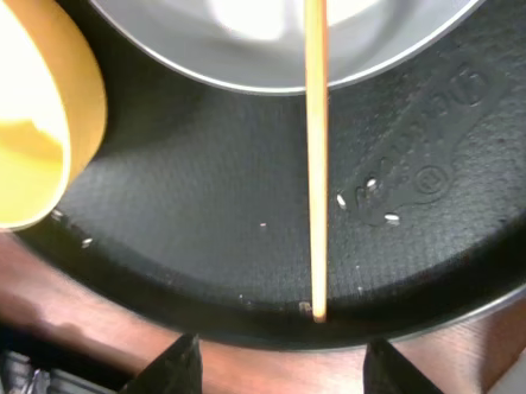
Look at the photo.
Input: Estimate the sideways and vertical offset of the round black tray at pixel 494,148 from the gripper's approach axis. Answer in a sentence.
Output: Move the gripper 9.2 cm right and 2.8 cm up.
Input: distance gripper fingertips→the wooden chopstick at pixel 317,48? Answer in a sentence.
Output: Distance is 10.9 cm.
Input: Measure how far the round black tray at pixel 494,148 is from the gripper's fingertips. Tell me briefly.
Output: Approximately 13.0 cm.
